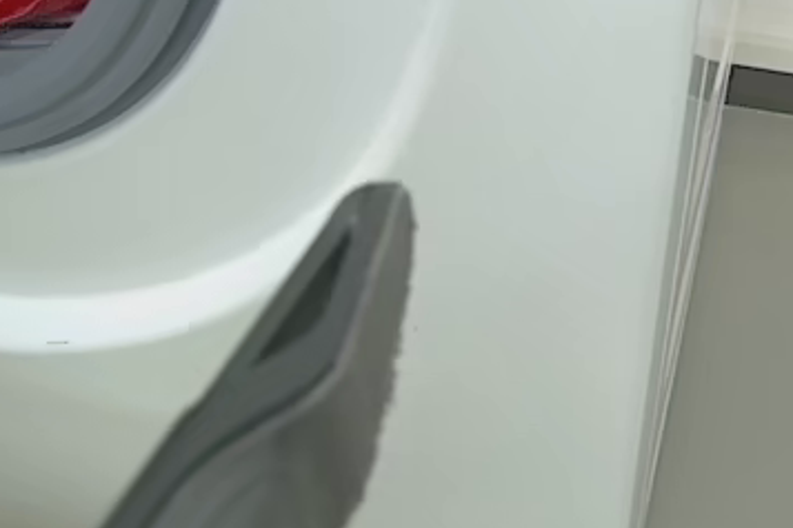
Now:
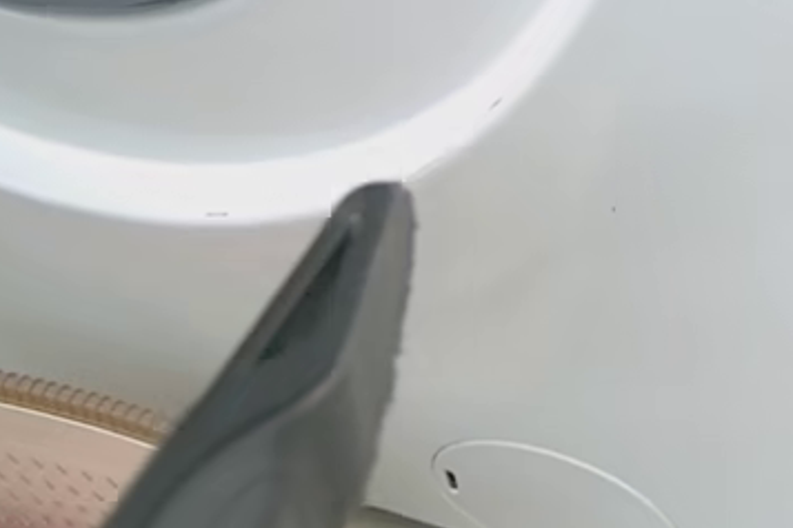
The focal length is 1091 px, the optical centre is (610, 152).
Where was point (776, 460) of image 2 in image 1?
out of view
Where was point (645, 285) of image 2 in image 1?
[446, 397]
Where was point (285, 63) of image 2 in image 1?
[128, 206]
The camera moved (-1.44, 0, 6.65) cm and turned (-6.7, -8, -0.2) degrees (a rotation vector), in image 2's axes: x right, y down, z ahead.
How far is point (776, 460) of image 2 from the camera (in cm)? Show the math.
In image 1: out of view, so can't triangulate
Depth ~ 39.6 cm
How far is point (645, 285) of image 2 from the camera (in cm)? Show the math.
In image 1: (446, 397)
Lens distortion: small
With the camera's turn undone = (446, 397) rotated by (6.7, 8, 0.2) degrees = (601, 263)
Disparity in x = 601 - 645 = -44 px
Pixels from centre = 601 - 610 = -9 px
Depth = (focal length * move right - pixels from centre * move ahead) / disparity = (1091 * (-1.44) - (-9) * 6.65) / (-44) = (-1571.04 - (-59.85)) / (-44) = -1511.19 / (-44) = 34.3 cm
